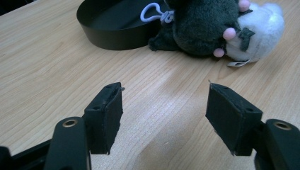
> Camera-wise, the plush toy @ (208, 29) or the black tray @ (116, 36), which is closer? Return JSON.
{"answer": "plush toy"}
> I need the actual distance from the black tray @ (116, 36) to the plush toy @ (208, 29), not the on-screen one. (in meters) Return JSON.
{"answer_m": 0.108}
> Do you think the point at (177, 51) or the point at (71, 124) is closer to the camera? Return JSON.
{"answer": "point at (71, 124)"}
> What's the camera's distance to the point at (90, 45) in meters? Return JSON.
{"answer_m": 0.226}
